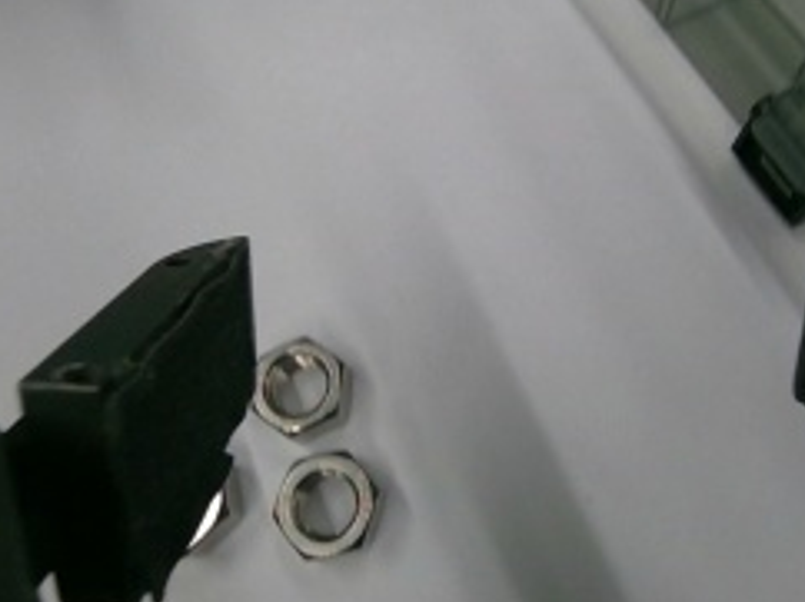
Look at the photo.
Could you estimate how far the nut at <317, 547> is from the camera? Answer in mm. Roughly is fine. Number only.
154
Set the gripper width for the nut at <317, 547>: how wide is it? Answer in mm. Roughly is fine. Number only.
22
